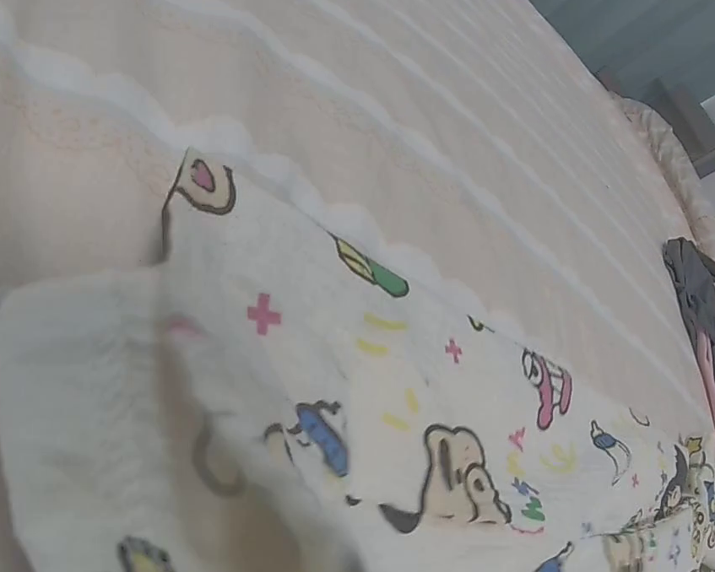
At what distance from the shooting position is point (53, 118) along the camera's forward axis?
0.311 ft

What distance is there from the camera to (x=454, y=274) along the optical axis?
17.9 centimetres

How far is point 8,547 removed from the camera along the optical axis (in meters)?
0.051

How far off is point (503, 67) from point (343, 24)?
0.836ft

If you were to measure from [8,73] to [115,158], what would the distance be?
0.042m

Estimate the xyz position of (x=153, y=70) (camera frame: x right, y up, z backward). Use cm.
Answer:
(-6.1, 7.1, -12.5)

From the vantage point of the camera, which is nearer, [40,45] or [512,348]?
[40,45]

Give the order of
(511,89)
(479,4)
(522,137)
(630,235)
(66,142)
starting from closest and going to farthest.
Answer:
(66,142)
(522,137)
(511,89)
(630,235)
(479,4)

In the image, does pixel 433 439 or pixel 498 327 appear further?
pixel 498 327

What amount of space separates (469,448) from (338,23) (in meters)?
0.219

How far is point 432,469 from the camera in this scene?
0.140m

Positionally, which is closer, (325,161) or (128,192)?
(128,192)

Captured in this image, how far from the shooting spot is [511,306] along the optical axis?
20.0cm

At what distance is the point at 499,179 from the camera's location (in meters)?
0.260

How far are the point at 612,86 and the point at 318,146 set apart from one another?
6.176ft

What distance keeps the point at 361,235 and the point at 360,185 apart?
2.4 cm

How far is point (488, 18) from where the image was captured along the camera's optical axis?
0.516 m

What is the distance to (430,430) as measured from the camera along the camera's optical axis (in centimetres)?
14.3

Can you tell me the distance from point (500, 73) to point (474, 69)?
0.217ft

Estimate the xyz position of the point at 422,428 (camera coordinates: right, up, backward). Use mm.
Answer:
(23, -47, -143)

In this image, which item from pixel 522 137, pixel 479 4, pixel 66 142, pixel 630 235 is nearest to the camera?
pixel 66 142

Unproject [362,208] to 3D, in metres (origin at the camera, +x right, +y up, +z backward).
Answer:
(0.002, 0.027, -0.158)

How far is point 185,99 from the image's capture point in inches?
5.00
